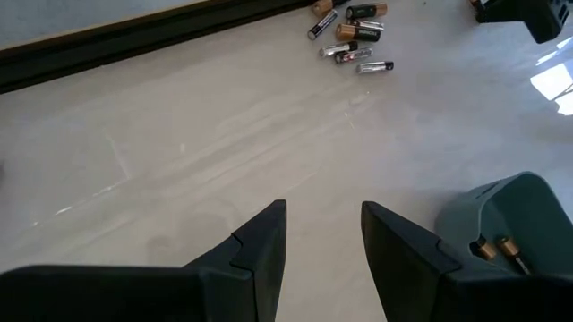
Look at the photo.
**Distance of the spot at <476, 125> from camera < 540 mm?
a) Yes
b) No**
a

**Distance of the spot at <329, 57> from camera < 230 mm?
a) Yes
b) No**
b

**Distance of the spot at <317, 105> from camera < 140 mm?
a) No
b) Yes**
a

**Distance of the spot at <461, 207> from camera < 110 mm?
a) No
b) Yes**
a

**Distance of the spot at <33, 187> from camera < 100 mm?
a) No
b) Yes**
a

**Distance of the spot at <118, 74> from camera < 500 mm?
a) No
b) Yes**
b

